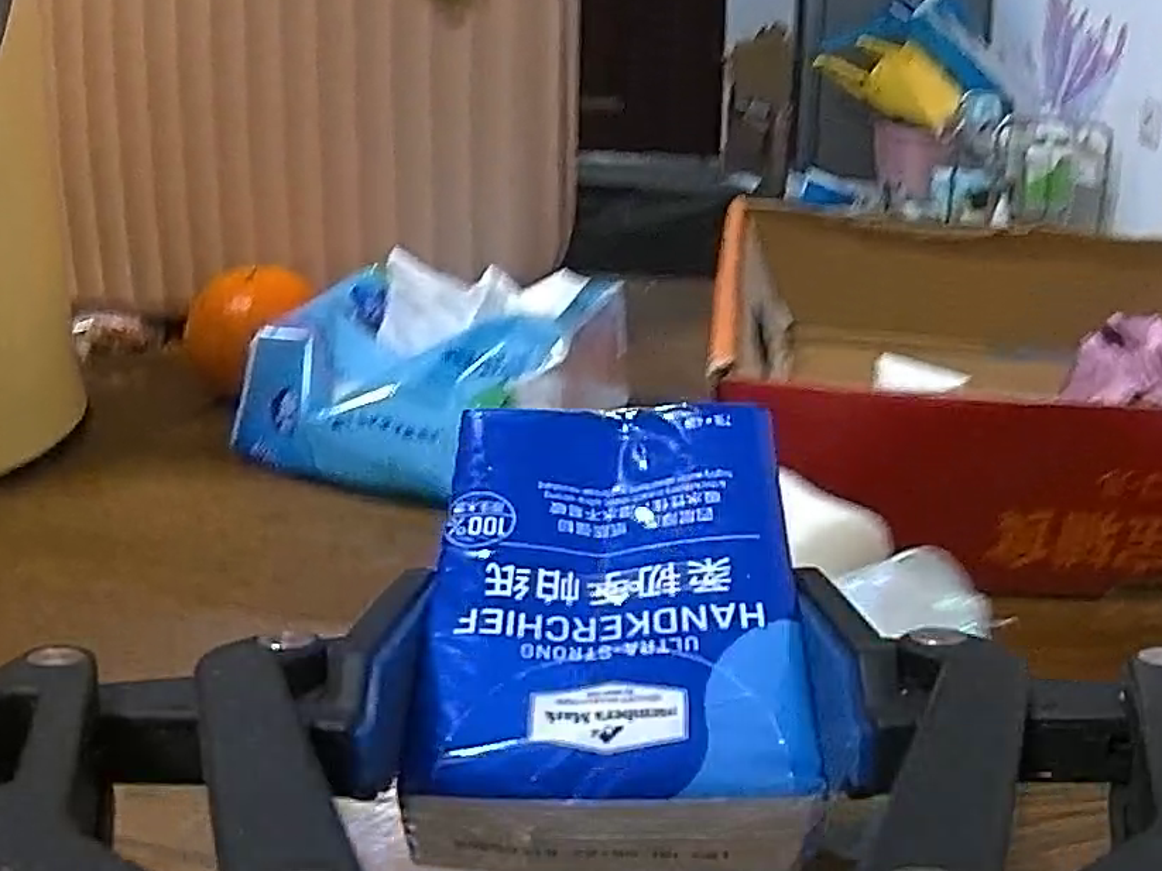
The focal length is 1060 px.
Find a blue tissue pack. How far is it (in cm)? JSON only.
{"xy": [609, 643], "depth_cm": 12.9}
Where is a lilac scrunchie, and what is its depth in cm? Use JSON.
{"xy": [1134, 356], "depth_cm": 40.5}
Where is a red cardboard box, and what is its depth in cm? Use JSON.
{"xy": [1048, 497], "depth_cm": 29.5}
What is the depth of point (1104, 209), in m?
1.97
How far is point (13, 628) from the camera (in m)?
0.28
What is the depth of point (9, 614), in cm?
28.3
